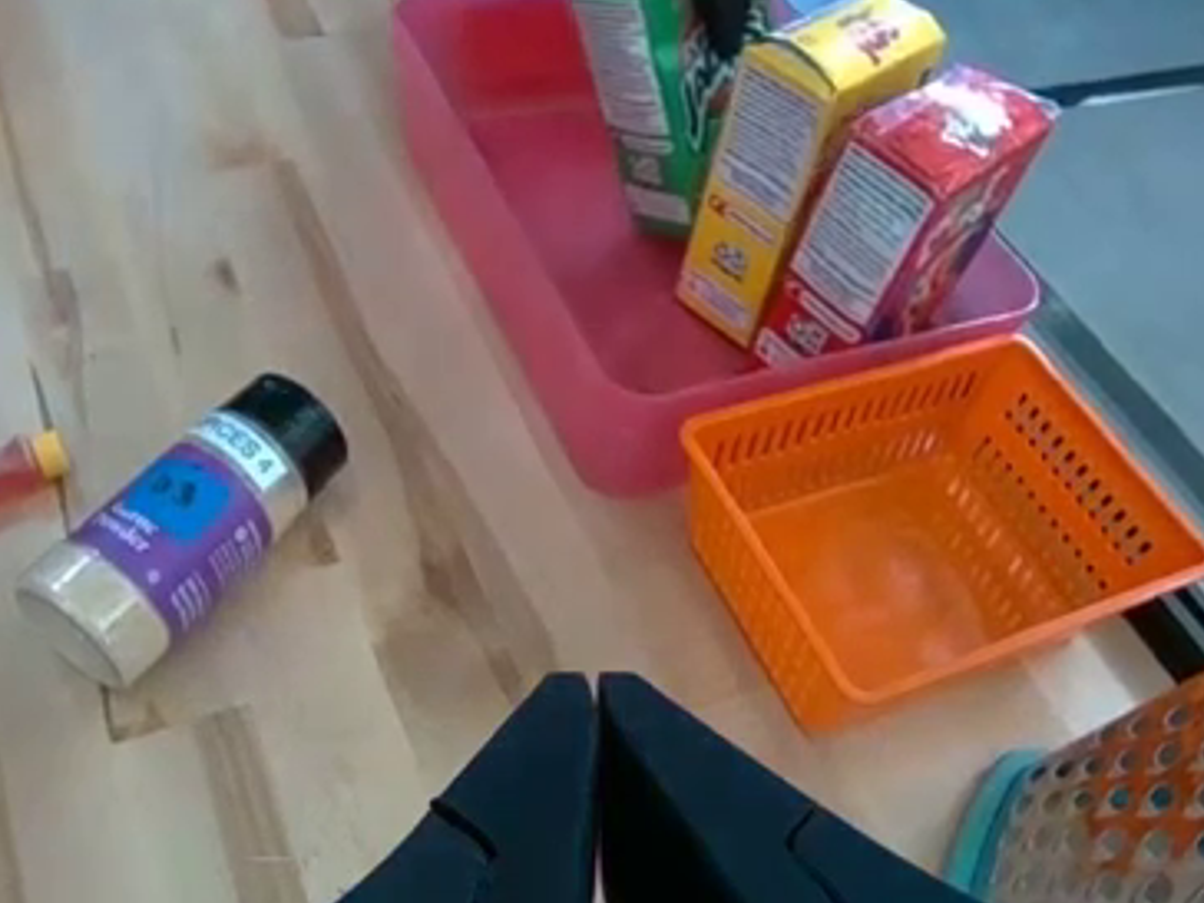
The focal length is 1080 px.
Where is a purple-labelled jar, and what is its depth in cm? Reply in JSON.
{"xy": [127, 587], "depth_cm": 31.8}
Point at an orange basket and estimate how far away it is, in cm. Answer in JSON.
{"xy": [934, 520], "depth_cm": 42.2}
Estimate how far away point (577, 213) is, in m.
0.505
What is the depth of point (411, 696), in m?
0.357
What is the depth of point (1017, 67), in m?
2.296
